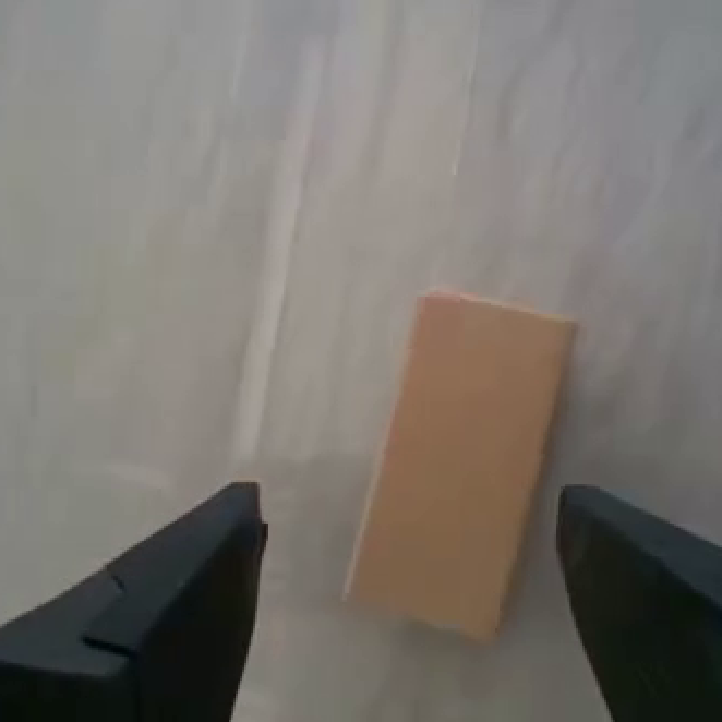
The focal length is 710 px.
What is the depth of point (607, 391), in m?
0.14
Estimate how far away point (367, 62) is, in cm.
15.0
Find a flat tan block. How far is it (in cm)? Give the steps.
Pixel: (463, 461)
Edge pixels: (419, 620), (501, 303)
Apparent size = √((501 - 419)² + (620 - 303)²) = 327 px
Actual size ≈ 5.9 cm
Distance from the camera = focal length · actual size / apparent size = 710 · 5.9 / 327 = 12.8 cm
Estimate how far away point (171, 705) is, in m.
0.07
